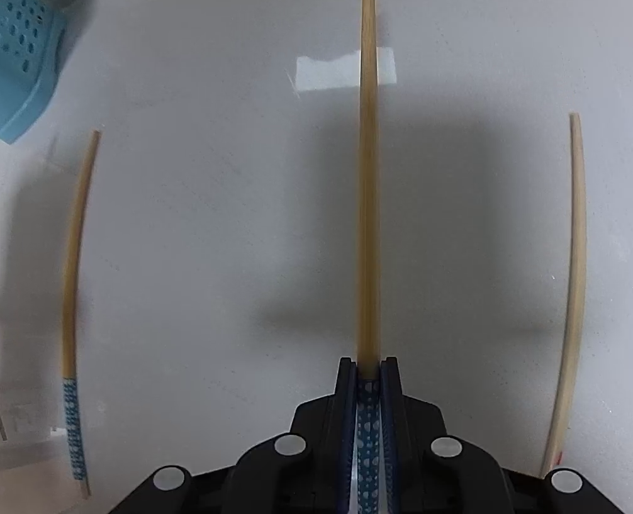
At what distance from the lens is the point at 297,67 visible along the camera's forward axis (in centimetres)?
20.2

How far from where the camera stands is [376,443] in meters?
0.118

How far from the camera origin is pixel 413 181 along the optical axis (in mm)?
174

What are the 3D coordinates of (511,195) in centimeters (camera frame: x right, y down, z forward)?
(8.9, -2.9, 16.2)

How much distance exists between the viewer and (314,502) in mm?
66

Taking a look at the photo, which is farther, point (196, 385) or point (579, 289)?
point (196, 385)

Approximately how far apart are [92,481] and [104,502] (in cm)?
1.5

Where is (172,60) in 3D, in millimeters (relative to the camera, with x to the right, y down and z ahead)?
(-103, -134, 229)

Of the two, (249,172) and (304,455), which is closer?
(304,455)

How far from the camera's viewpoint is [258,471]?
7.0 cm

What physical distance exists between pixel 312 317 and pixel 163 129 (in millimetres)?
146

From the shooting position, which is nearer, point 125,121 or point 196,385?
point 196,385

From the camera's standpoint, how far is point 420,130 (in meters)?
0.178

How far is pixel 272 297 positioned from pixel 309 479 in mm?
111

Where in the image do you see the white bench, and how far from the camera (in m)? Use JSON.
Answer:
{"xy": [211, 217], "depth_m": 0.194}

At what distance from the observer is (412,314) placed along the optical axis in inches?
6.38

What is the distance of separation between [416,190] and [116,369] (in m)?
0.186

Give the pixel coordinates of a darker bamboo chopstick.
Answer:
(369, 168)

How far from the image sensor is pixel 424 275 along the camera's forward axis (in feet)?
0.539
